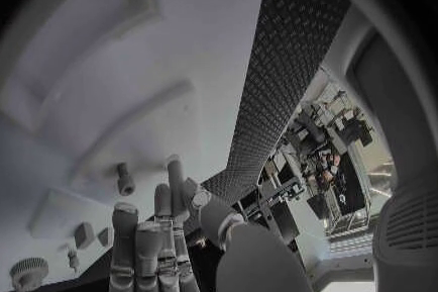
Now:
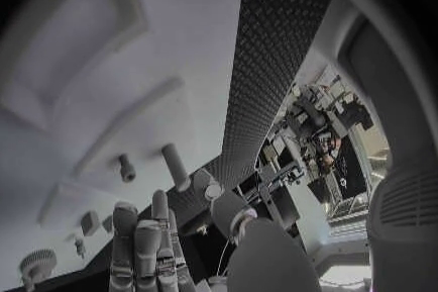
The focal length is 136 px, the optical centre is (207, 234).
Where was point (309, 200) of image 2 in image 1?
[308, 216]
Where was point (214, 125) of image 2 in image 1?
[221, 139]
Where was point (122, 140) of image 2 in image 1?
[121, 148]
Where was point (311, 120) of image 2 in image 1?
[311, 137]
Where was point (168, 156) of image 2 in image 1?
[170, 168]
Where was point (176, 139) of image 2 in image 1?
[180, 151]
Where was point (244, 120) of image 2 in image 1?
[252, 135]
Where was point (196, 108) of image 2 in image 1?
[204, 118]
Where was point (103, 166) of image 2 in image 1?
[99, 175]
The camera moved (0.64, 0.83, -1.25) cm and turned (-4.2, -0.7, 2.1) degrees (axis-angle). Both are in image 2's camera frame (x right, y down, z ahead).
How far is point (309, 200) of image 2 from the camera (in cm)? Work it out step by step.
Same point in image 1: (308, 216)
Lens distortion: too large to triangulate
Depth ~ 268.9 cm
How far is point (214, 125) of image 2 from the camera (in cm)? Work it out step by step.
Same point in image 1: (221, 139)
Lens distortion: too large to triangulate
Depth ~ 15.5 cm
